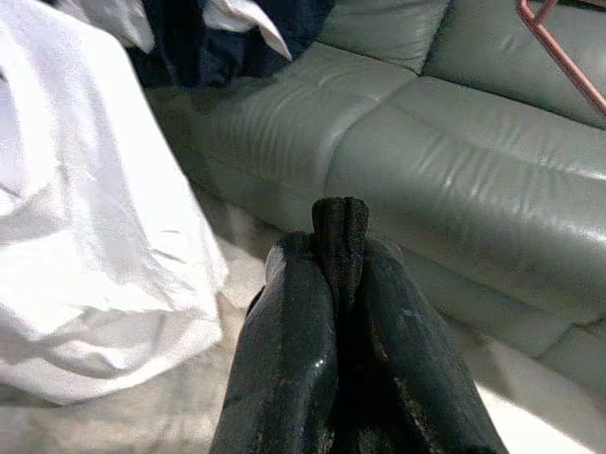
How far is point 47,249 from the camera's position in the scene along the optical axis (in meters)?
0.452

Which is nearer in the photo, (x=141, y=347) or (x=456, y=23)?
(x=141, y=347)

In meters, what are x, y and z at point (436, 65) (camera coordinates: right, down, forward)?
(0.323, -0.402, 0.963)

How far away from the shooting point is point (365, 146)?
0.693 m

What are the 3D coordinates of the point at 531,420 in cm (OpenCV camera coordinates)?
(47.0, 41.2, 80.0)

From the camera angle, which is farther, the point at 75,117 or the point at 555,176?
the point at 555,176

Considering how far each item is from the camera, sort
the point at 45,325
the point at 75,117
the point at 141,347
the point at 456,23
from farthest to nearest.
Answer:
the point at 456,23, the point at 141,347, the point at 45,325, the point at 75,117

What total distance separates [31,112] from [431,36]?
921 millimetres

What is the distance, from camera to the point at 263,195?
33.08 inches

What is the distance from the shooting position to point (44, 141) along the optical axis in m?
0.387

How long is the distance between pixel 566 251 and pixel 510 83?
1.623 ft

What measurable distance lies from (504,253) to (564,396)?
466 mm

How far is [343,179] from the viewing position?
70.0cm

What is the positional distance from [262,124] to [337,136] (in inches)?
5.66

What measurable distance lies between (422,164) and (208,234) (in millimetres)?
382

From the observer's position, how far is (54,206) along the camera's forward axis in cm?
42.4

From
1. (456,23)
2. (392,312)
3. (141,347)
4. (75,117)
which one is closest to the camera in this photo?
(392,312)

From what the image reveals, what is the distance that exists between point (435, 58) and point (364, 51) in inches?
7.08

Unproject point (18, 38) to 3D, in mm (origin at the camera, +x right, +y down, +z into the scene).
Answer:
(-253, -163, 333)

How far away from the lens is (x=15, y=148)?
14.94 inches

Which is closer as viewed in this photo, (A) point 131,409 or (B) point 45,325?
(B) point 45,325

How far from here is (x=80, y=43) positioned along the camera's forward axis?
351 millimetres

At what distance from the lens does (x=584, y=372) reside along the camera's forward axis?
76.4cm
